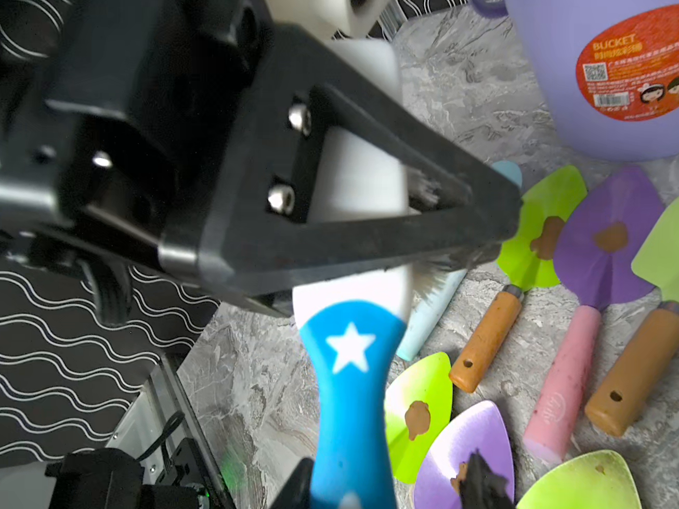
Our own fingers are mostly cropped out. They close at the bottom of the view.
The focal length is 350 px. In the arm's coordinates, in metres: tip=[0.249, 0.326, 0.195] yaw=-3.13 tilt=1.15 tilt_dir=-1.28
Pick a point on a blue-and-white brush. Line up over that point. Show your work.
Blue-and-white brush: at (349, 377)
Going straight down, the gripper lands at: (410, 480)
Error right in the image ≈ -0.001 m
Error up in the image ≈ 0.018 m
Image right, in the arm's axes = (cos(yaw), sin(yaw)) = (cos(-3.13), sin(-3.13)) = (-1.000, -0.012)
Image up, in the arm's axes = (-sin(yaw), cos(yaw)) = (0.012, -1.000)
Move = error right × image right + error up × image up = -0.001 × (-1.000, -0.012) + 0.018 × (0.012, -1.000) = (0.001, -0.018) m
Goal = tip + move = (0.249, 0.326) + (0.001, -0.018) = (0.250, 0.308) m
Distance to move = √(0.001² + (-0.018)²) = 0.018 m
Lined up to begin with (within 0.02 m)? 0.018 < 0.02, so yes
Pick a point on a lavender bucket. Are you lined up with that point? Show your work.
Lavender bucket: at (666, 81)
Going straight down, the gripper lands at: (410, 480)
Error right in the image ≈ 0.135 m
Error up in the image ≈ 0.205 m
Image right, in the arm's axes = (cos(yaw), sin(yaw)) = (cos(-3.13), sin(-3.13)) = (-1.000, -0.012)
Image up, in the arm's axes = (-sin(yaw), cos(yaw)) = (0.012, -1.000)
Move = error right × image right + error up × image up = 0.135 × (-1.000, -0.012) + 0.205 × (0.012, -1.000) = (-0.133, -0.207) m
Goal = tip + move = (0.249, 0.326) + (-0.133, -0.207) = (0.116, 0.119) m
Distance to move = √((-0.133)² + (-0.207)²) = 0.246 m
Lined up (within 0.02 m)? 0.246 ≥ 0.02, so no
